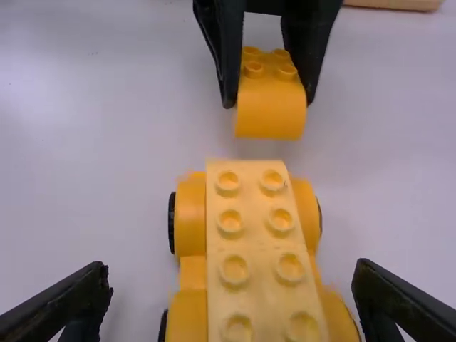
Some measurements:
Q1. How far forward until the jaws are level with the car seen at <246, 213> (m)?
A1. I'd say 0.01m.

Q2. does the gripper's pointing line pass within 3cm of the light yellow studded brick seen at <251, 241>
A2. yes

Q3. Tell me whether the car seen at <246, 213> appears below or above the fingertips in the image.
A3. The car seen at <246, 213> appears above the fingertips in the image.

